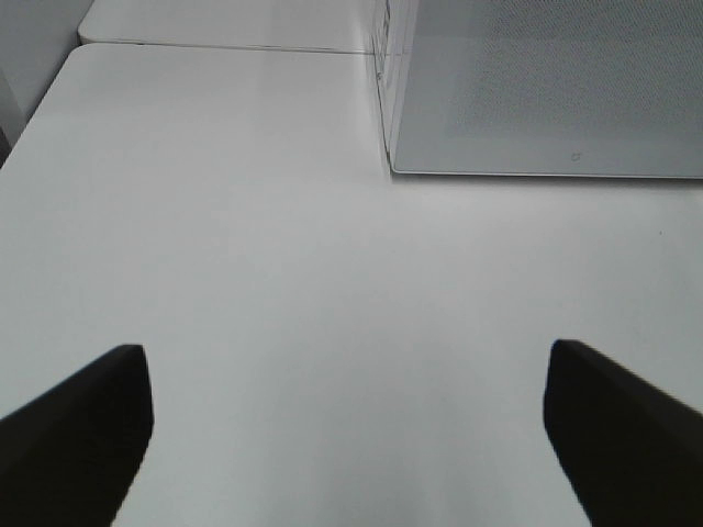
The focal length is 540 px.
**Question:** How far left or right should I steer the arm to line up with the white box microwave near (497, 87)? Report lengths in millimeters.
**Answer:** right by 128 mm

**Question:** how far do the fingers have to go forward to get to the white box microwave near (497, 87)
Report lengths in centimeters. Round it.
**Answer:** approximately 36 cm

